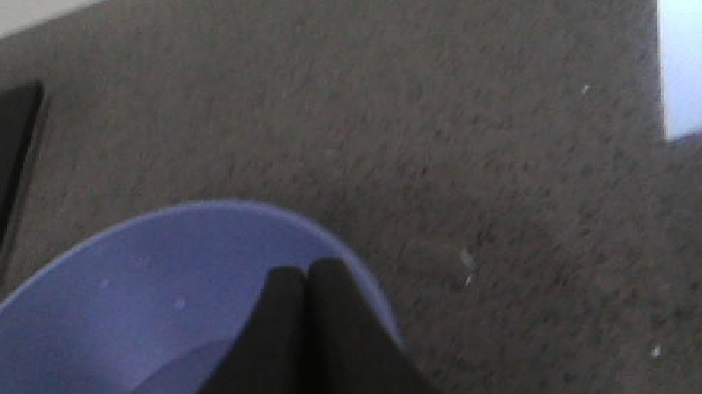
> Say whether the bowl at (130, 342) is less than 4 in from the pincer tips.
no
